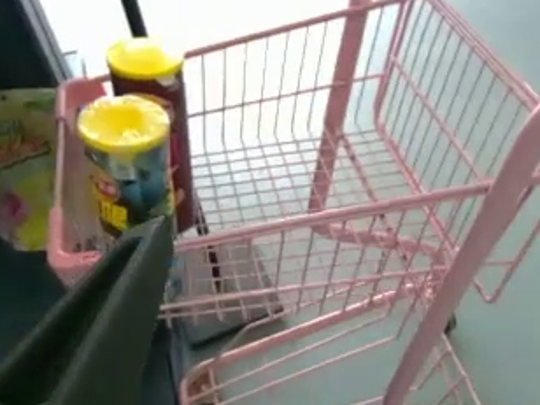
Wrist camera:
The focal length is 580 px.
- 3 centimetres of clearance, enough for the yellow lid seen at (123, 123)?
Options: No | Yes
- No
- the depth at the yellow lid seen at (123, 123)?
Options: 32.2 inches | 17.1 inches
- 17.1 inches
